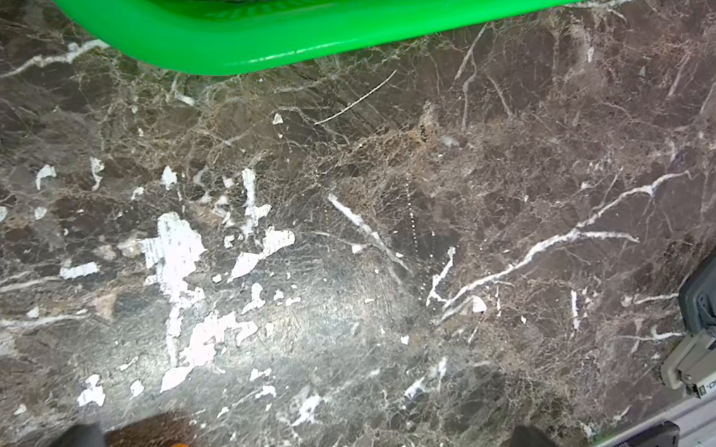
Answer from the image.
**Who is nearer to the camera, the spot at pixel (715,276) or the spot at pixel (600,283)?**
The spot at pixel (600,283).

**Give me the range from the camera to the spot at pixel (616,421).**
0.487 m.

**Distance from camera: which is greater, the spot at pixel (345,141) or the spot at pixel (176,225)?**
The spot at pixel (345,141).

**depth of the spot at pixel (60,136)**
0.198 m.

**Could you work out the distance between the spot at pixel (345,141) and the spot at pixel (616,421)?**
0.423 m.

**Roughly how far is the spot at pixel (600,283) from the spot at pixel (305,168) in the actual scene?**
0.312 m.

**How far from the camera would you say the spot at pixel (305,168) is?**
0.265 m.

